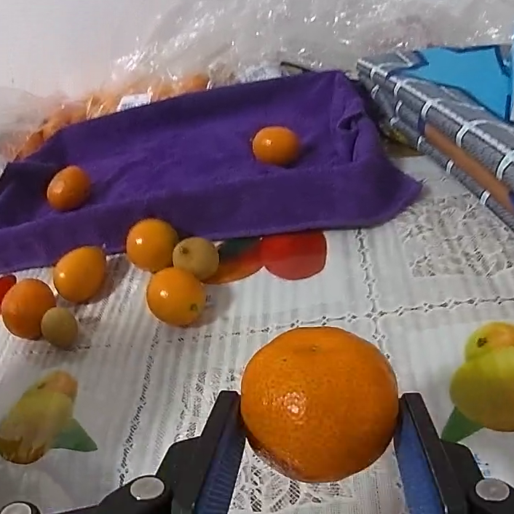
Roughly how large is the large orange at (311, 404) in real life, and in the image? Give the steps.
True span ≈ 3.9 cm
Edges: (241, 404), (397, 404)
Span in the image = 397 − 241 = 156 px
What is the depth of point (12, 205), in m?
0.342
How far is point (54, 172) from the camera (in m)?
0.396
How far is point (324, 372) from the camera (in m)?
0.104
